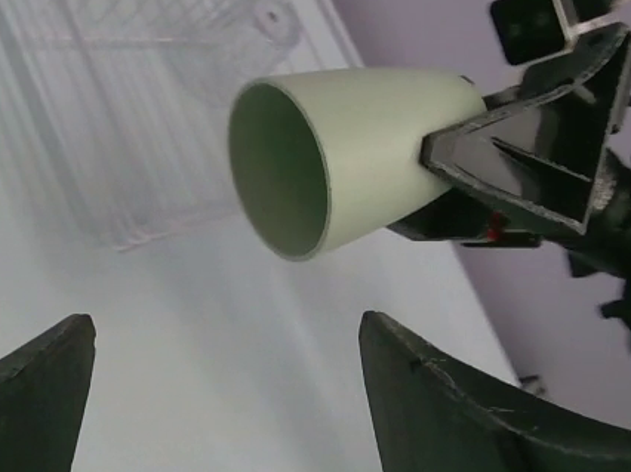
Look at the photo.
Input: If we drive the gripper forward 60 mm, do the fingertips go past the point where they'd be even with the cup?
A: No B: Yes
Output: A: No
Input: Should the gripper translate right or left in the image frame to decrease separation from the cup?
A: right B: left
Output: A: right
